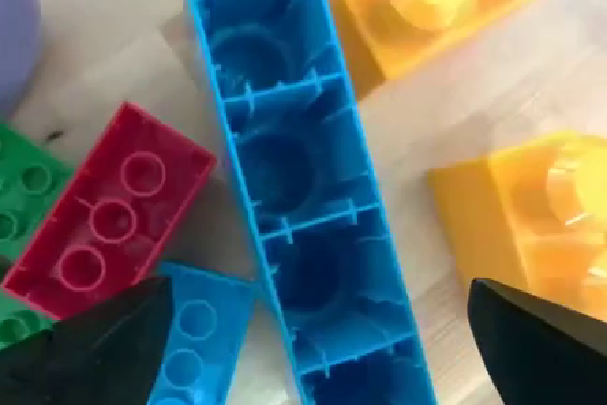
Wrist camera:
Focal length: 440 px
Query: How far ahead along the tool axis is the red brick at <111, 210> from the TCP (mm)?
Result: 27 millimetres or so.
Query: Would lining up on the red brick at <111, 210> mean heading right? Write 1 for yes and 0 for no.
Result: 0
